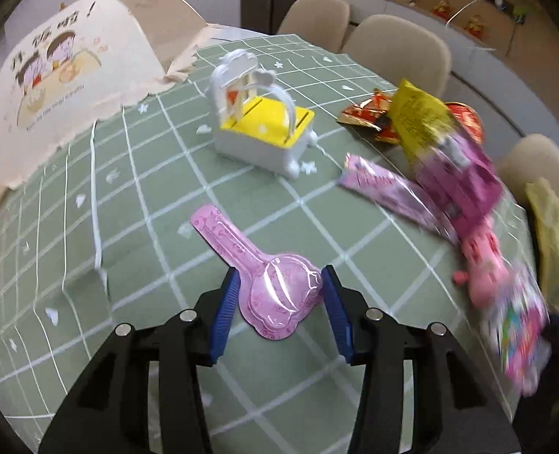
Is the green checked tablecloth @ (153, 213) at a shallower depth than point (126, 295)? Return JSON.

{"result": false}

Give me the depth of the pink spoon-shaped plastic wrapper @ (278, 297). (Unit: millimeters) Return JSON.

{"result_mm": 124}

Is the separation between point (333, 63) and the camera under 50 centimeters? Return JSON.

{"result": true}

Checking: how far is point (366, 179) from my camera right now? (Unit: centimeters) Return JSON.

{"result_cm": 15.6}

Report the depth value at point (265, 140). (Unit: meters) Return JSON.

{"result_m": 0.144}

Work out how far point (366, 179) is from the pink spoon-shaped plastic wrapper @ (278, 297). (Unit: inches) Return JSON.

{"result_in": 4.1}

